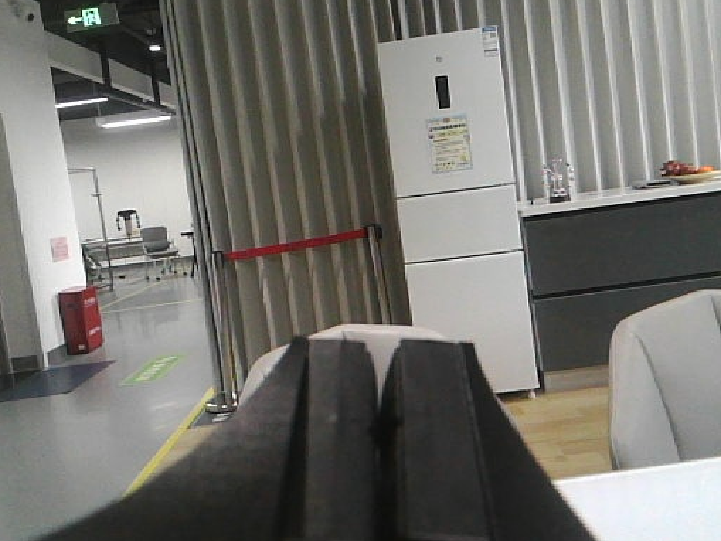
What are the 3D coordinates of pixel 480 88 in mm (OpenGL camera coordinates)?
(543, 820, -3081)

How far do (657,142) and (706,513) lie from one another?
127.33 inches

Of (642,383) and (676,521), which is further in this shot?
(642,383)

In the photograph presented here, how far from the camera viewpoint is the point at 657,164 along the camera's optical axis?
3.654 m

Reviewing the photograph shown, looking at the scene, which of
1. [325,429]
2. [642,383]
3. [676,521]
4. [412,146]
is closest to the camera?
[325,429]

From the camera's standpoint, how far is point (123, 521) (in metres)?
0.070

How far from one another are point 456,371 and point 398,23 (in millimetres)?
3827

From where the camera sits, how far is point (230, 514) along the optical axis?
7.2 cm

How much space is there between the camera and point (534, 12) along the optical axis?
3.604 metres

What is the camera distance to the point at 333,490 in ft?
0.264

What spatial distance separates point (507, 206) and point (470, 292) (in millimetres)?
434

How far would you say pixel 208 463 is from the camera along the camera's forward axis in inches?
3.14

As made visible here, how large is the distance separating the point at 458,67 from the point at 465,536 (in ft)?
10.421

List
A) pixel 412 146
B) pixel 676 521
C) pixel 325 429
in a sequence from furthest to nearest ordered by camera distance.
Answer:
pixel 412 146 → pixel 676 521 → pixel 325 429

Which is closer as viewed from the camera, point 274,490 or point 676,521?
point 274,490

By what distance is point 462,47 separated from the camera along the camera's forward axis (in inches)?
120.62

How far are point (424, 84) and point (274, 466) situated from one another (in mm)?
3153

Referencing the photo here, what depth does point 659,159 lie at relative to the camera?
3.648 meters

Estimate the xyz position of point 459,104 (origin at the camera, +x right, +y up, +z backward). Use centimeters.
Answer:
(44.9, 75.3, -309.6)

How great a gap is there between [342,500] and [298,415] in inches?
0.62

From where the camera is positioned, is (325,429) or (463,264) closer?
(325,429)

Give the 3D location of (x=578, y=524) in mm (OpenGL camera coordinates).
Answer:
(23, -27, -75)

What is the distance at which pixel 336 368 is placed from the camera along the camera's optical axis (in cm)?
10.5
